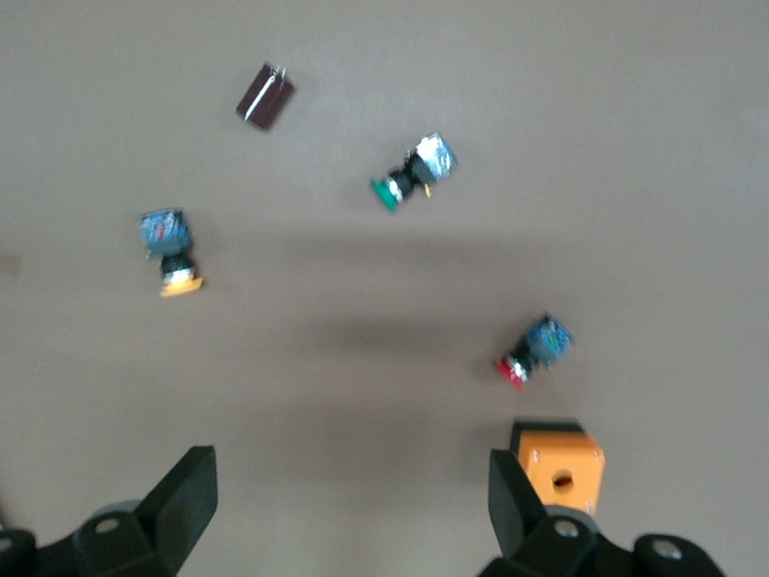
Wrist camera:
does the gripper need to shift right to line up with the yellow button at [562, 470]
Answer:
Yes.
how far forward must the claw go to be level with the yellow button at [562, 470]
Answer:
Around 29.1 centimetres.
